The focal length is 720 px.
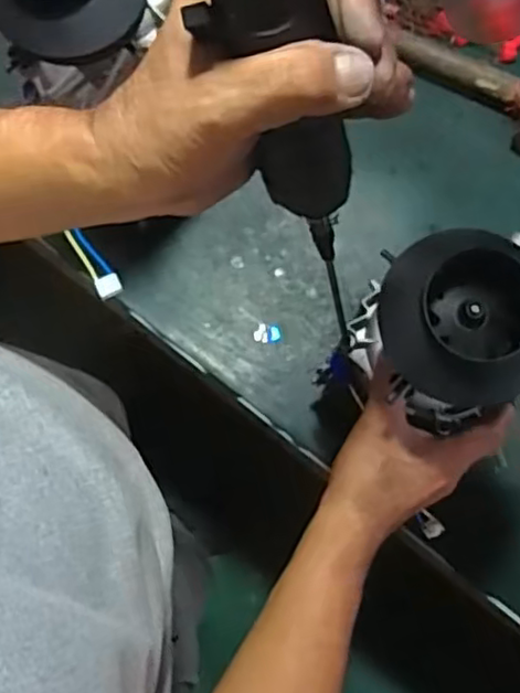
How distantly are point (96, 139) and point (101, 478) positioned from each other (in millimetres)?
167

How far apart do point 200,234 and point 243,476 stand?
0.766 m

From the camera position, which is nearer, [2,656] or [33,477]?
[2,656]

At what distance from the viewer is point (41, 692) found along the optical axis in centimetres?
22.3

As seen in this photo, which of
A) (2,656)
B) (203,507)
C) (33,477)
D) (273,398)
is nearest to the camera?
(2,656)

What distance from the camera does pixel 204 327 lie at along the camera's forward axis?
0.745 metres

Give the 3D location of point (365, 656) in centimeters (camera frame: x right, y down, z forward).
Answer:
(20.3, 59.2, 136.5)

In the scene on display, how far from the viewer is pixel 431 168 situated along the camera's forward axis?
772 mm

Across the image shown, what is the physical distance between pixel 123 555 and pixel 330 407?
394mm

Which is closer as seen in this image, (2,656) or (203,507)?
(2,656)

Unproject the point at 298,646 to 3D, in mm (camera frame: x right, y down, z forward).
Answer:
(23, 173, 414)

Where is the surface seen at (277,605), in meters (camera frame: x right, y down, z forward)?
(0.011, 0.160, 0.442)

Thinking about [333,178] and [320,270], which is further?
[320,270]

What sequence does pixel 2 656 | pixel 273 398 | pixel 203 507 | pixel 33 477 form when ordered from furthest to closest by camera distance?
pixel 203 507 > pixel 273 398 > pixel 33 477 > pixel 2 656

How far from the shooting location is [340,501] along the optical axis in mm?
472

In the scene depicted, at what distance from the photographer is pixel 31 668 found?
0.737 feet

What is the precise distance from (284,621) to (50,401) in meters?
0.193

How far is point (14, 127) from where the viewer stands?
311 millimetres

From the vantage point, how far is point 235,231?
76.3cm

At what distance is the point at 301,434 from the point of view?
2.366ft

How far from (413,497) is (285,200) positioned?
243mm

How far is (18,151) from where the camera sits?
311mm

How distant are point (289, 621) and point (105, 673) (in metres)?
0.184
